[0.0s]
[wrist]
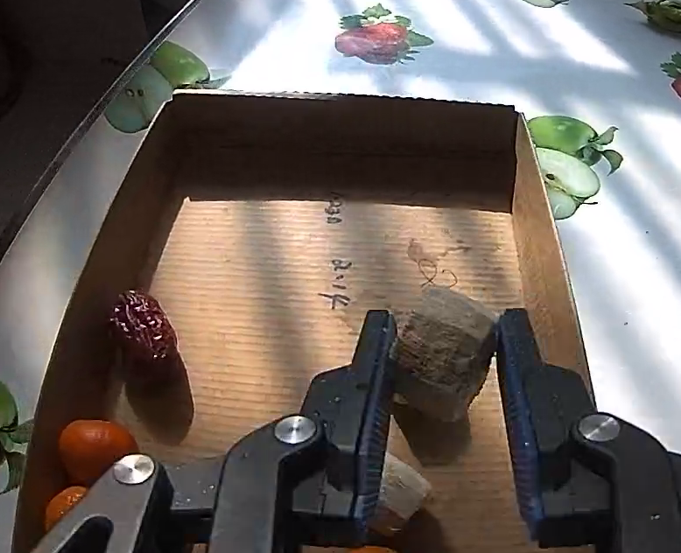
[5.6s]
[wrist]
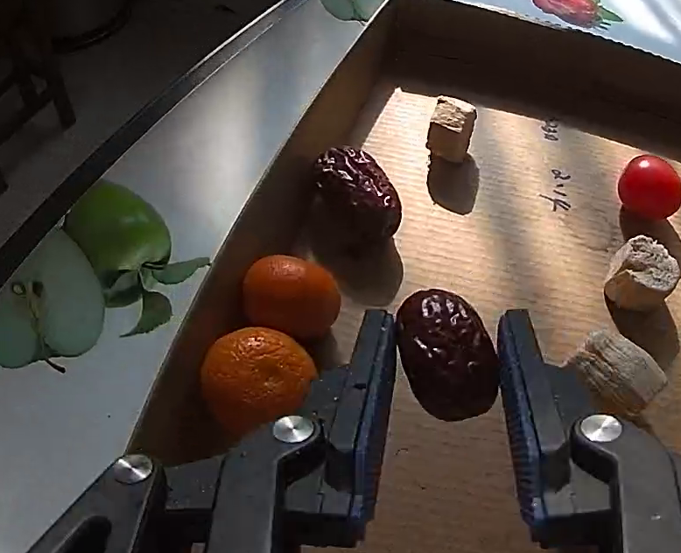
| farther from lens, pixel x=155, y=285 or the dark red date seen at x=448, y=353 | Pixel x=155, y=285 |
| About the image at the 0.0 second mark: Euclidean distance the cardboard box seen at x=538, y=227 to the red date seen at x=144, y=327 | 18 cm |
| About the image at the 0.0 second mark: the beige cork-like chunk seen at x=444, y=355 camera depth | 11 cm |
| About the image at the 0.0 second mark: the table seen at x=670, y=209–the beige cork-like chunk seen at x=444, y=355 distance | 24 cm |
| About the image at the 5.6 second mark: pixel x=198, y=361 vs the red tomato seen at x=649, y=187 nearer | Pixel x=198, y=361 |
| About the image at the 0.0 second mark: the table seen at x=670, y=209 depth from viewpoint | 27 cm |
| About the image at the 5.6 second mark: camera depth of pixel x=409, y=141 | 25 cm |
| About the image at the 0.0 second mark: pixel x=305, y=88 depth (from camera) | 35 cm |
